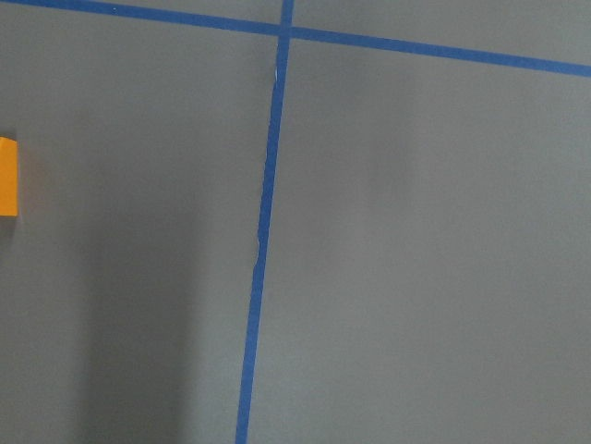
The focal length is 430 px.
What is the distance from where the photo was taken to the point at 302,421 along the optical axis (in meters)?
0.372

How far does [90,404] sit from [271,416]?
153 millimetres

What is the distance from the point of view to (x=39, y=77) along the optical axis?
1.175 feet

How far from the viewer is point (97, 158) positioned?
36.1 centimetres

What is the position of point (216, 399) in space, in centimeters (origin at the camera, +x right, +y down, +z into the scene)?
(-6.9, 15.3, 36.7)

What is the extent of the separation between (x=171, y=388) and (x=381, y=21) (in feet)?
1.206

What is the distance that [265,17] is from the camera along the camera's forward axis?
1.214 ft

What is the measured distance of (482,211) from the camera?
0.383 metres

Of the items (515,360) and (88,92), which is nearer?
(88,92)

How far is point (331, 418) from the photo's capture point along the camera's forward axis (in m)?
0.374

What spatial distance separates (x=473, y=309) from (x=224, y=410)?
236mm

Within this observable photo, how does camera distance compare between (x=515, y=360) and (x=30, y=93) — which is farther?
(x=515, y=360)

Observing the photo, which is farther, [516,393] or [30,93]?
[516,393]

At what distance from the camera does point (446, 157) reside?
38.1 centimetres

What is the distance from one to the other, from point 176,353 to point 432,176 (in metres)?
0.271

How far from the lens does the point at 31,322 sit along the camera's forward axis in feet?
1.171

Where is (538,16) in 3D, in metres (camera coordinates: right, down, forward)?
(0.220, -0.186, 0.386)

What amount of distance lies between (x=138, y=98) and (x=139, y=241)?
0.400 ft

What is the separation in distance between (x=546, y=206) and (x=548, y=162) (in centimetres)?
4.0

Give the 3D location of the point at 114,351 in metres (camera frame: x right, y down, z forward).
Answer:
(-0.155, 0.111, 0.362)

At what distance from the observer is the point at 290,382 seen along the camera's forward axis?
37.1 cm
